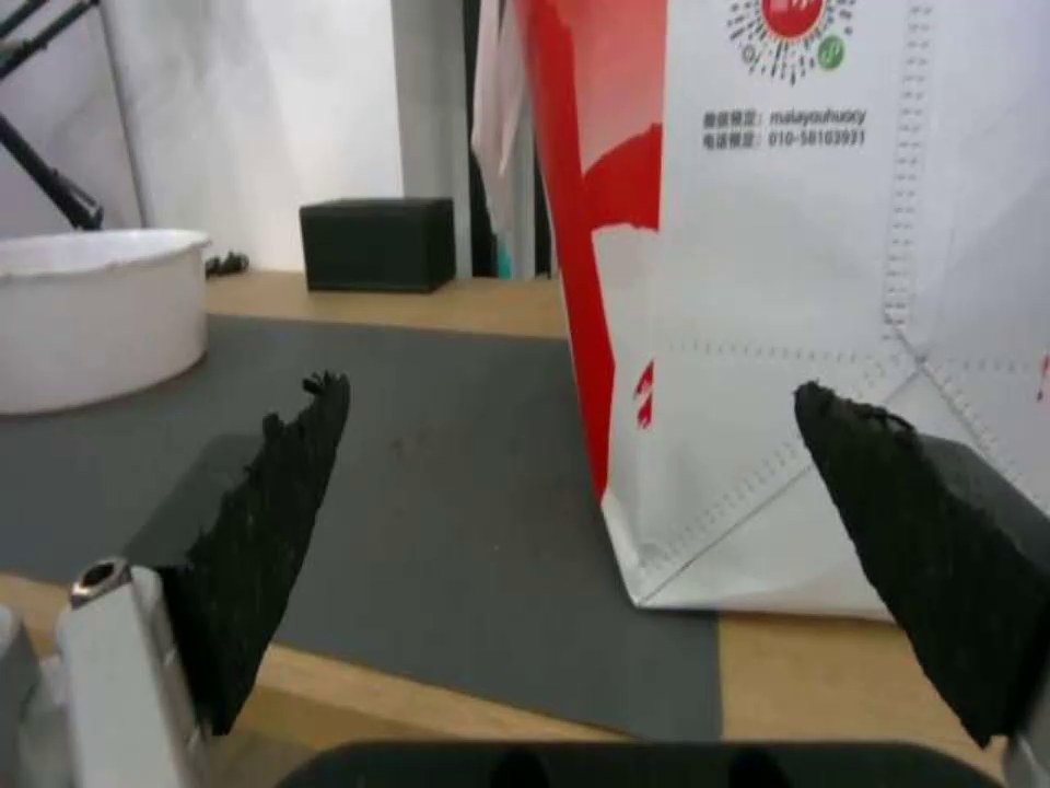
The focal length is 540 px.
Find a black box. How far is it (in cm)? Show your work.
Position in the image: (362, 244)
Edge pixels: (303, 245), (454, 245)
Span in pixels = 454 - 303 = 151 px
True span: about 22.6 cm
Depth = focal length * true span / span in pixels = 540 * 22.6 / 151 = 80.8 cm
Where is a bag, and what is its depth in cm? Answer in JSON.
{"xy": [800, 187], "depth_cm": 21.0}
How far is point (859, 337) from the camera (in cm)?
21.6
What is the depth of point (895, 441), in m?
0.09
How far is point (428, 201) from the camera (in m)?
0.80
